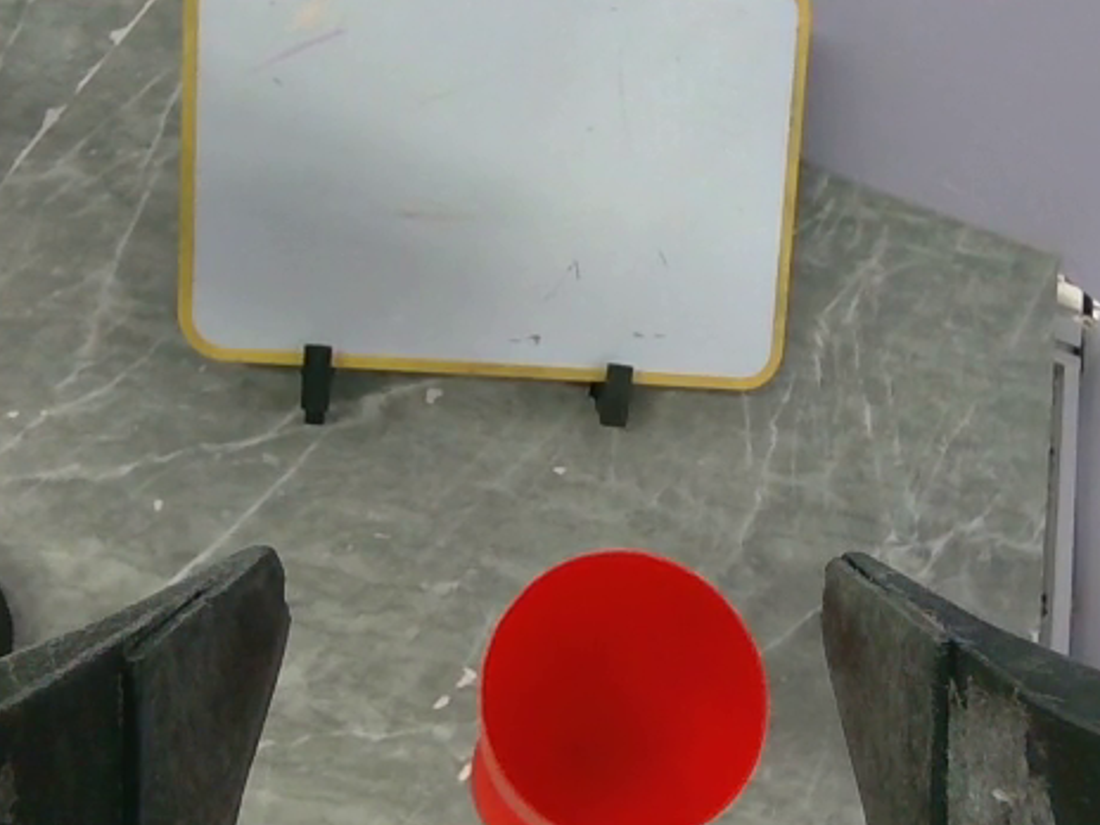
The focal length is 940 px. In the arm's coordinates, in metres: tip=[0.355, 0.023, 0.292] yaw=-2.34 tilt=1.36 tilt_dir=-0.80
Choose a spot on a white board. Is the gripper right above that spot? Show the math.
White board: at (484, 152)
Going straight down, the gripper lands at: (503, 718)
Offset right in the image ≈ -0.015 m
Offset up in the image ≈ 0.283 m
Image right, in the arm's axes = (cos(yaw), sin(yaw)) = (cos(-2.34), sin(-2.34)) = (-0.696, -0.718)
Image up, in the arm's axes = (-sin(yaw), cos(yaw)) = (0.718, -0.696)
Move = offset right × image right + offset up × image up = -0.015 × (-0.696, -0.718) + 0.283 × (0.718, -0.696) = (0.214, -0.186) m
Goal = tip + move = (0.355, 0.023) + (0.214, -0.186) = (0.569, -0.163) m
Length of the move = √(0.214² + (-0.186)²) = 0.284 m
Lined up (within 0.02 m)? 0.284 ≥ 0.02, so no
